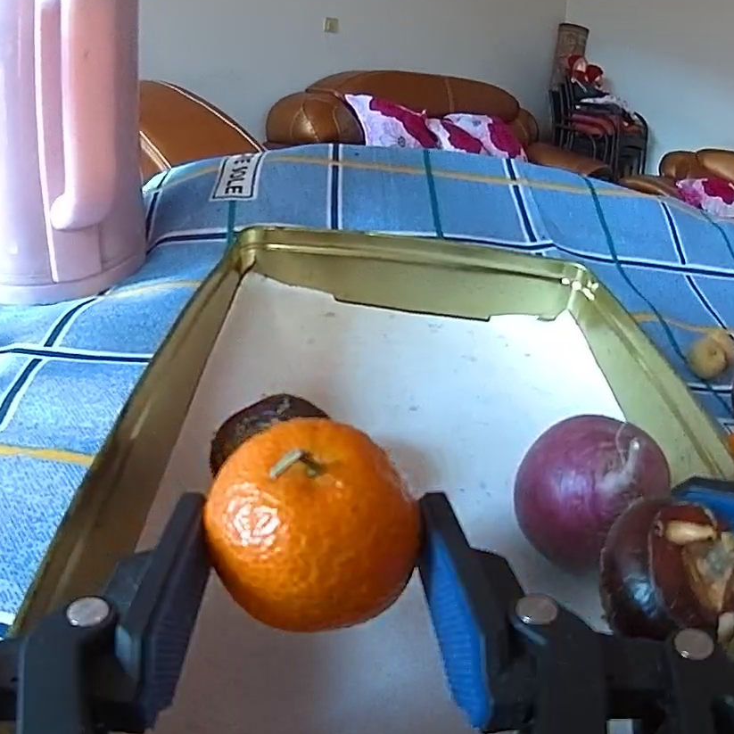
1. Find a purple round fruit and give the pixel. If it isn't there, say "skip".
(583, 485)
2. Where in the image do you see a pink kettle, and how far from the camera (in millimeters)? If it isn't there, say "skip".
(48, 126), 251 millimeters
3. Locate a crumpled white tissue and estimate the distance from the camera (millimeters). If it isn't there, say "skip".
skip
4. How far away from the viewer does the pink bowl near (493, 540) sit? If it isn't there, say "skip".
skip
5. Where in the image do you see a tangerine, and how far from the camera (in millimeters)? If it isn't there, say "skip".
(312, 521), 94 millimeters
